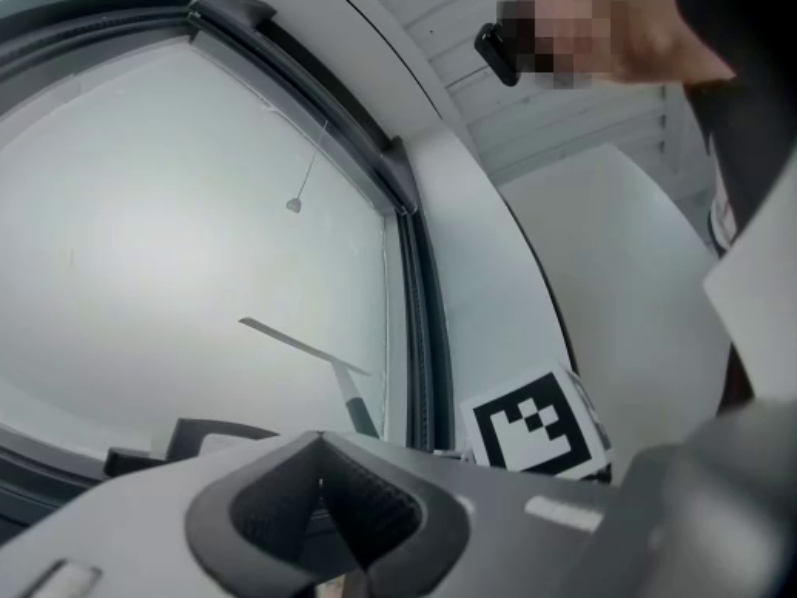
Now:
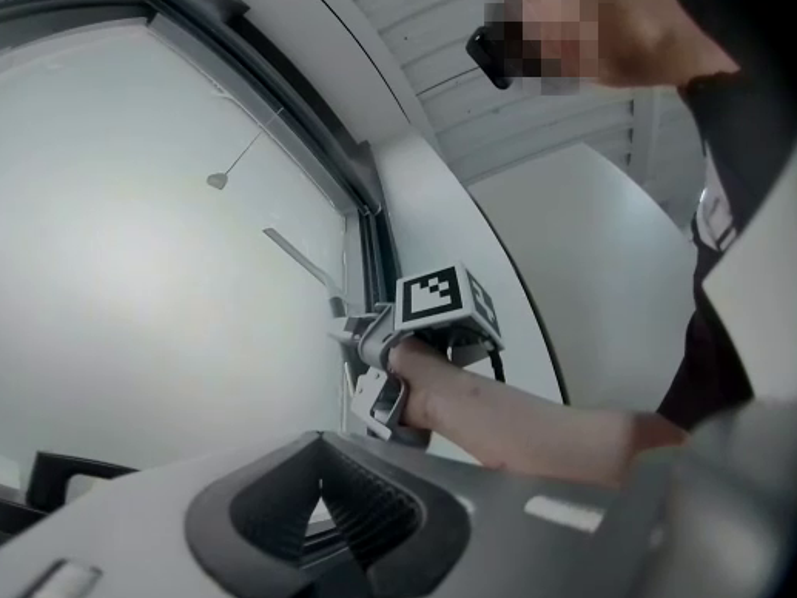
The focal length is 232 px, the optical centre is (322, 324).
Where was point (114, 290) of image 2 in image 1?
[216, 293]
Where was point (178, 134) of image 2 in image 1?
[241, 153]
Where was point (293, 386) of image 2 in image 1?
[347, 368]
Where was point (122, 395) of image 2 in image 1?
[228, 374]
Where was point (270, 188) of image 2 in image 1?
[319, 197]
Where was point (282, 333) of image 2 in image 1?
[338, 325]
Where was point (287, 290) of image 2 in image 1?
[339, 288]
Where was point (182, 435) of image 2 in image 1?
[270, 404]
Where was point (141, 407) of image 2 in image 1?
[241, 383]
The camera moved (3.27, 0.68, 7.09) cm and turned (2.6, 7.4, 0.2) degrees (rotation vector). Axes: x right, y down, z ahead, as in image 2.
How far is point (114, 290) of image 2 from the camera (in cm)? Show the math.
In image 1: (216, 293)
Lens distortion: too large to triangulate
Estimated depth: about 17.1 cm
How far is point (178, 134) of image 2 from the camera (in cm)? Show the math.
In image 1: (241, 153)
Lens distortion: too large to triangulate
Estimated depth: about 26.0 cm
